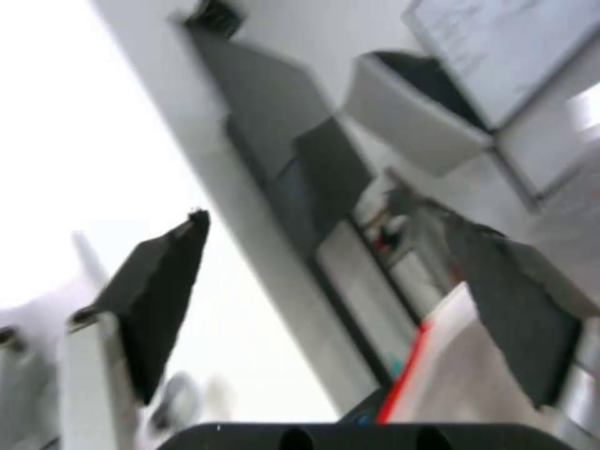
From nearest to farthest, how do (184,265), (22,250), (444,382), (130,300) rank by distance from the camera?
(130,300) → (184,265) → (444,382) → (22,250)

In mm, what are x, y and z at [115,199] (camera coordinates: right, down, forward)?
(-551, -57, 899)

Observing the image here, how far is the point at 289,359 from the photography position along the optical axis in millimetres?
889

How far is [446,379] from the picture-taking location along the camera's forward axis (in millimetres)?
308

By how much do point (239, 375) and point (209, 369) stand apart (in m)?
0.101

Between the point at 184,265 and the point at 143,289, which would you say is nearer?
the point at 143,289

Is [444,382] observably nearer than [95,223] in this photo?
Yes

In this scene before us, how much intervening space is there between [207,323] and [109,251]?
364 millimetres

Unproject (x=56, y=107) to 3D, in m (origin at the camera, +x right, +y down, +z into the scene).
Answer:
(-0.780, -0.283, 0.964)

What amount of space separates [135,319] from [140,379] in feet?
0.047

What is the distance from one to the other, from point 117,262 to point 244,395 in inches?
19.65

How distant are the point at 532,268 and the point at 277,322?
0.853m

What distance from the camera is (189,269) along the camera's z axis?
0.349ft

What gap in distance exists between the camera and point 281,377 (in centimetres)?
87.1

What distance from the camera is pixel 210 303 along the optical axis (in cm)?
88.2

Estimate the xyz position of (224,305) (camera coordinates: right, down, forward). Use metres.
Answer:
(-0.225, 0.176, 0.887)

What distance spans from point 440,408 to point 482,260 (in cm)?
24.7

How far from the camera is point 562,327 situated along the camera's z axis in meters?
0.073

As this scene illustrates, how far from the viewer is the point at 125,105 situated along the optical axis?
3.134 ft

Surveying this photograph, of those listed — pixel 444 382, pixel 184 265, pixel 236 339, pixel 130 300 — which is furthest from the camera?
pixel 236 339

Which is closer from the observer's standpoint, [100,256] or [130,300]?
[130,300]

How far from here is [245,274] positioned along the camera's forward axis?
91.2cm

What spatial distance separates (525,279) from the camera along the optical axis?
3.29 inches
